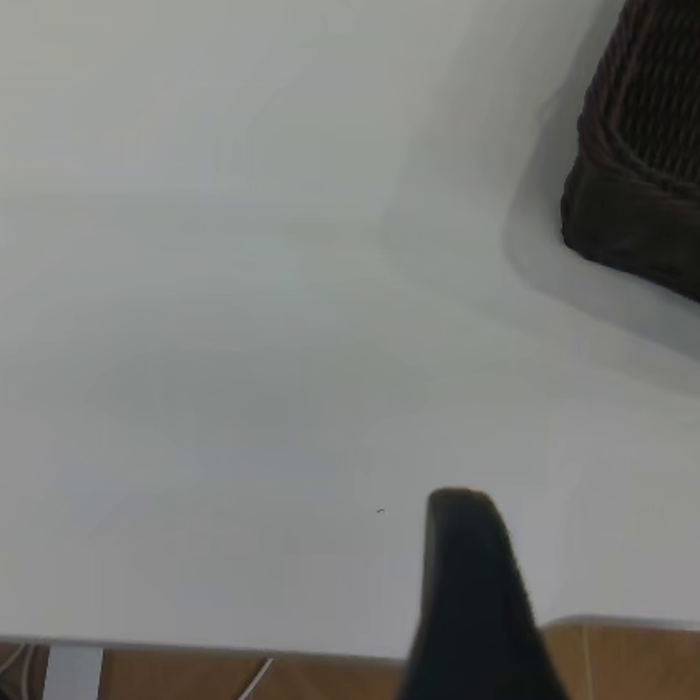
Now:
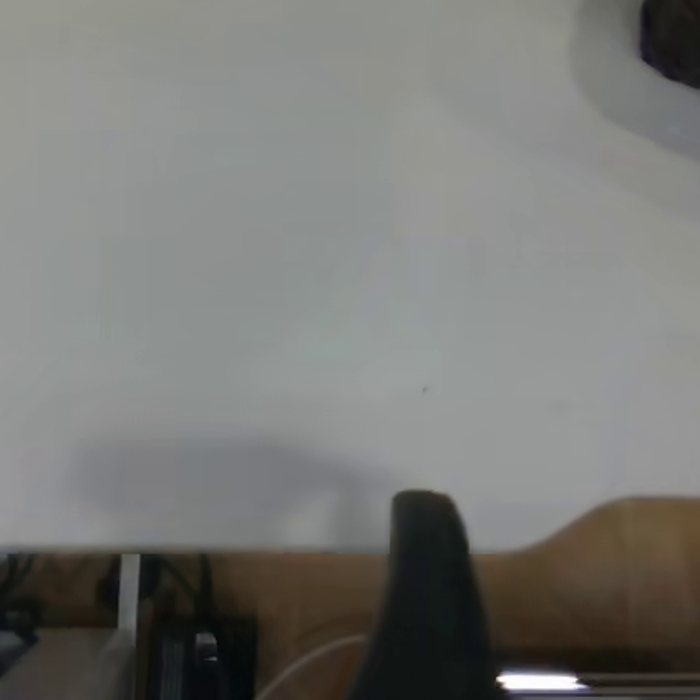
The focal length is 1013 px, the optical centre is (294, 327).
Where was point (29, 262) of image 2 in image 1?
[19, 377]
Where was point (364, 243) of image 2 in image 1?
[327, 375]
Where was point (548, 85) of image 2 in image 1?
[486, 259]
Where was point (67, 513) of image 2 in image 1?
[27, 610]
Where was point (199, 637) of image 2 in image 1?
out of view
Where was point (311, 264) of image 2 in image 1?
[278, 391]
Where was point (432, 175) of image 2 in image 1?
[388, 323]
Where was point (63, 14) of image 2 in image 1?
[75, 182]
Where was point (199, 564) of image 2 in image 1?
out of view
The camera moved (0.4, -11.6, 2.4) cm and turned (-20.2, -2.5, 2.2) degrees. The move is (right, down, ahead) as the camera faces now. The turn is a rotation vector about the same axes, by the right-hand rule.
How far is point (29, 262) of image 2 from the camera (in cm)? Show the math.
Match in image 1: (19, 377)
Lens distortion: small
Corrected for the turn = (19, 377) rotated by (20.2, 2.5, -2.2) degrees = (50, 22)
Disparity in y = 22 - 262 = -240 px
Pixels from centre = 22 - 327 = -305 px
Depth = (focal length * move down - pixels from centre * move ahead) / disparity = (1013 * (-11.6) - (-305) * 2.4) / (-240) = (-11750.8 - (-732)) / (-240) = -11018.8 / (-240) = 45.9 cm
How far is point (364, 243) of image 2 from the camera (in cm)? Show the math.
Match in image 1: (327, 375)
Lens distortion: small
Corrected for the turn = (327, 375) rotated by (20.2, 2.5, -2.2) degrees = (369, 5)
Disparity in y = 5 - 243 = -238 px
Pixels from centre = 5 - 327 = -322 px
Depth = (focal length * move down - pixels from centre * move ahead) / disparity = (1013 * (-11.6) - (-322) * 2.4) / (-238) = (-11750.8 - (-772.8)) / (-238) = -10978 / (-238) = 46.1 cm
